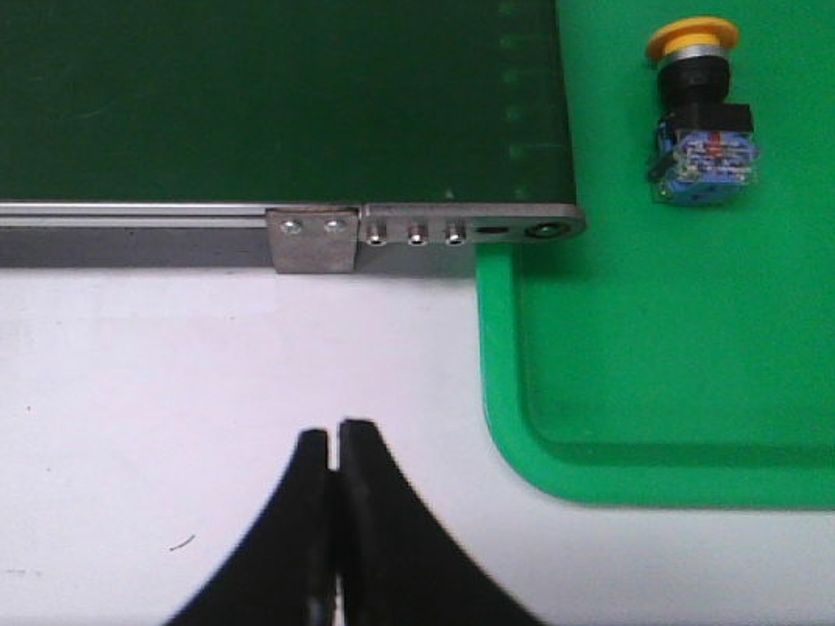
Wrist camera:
Should the hand be moved left or right to match up with the green tray at 659,344?
Right
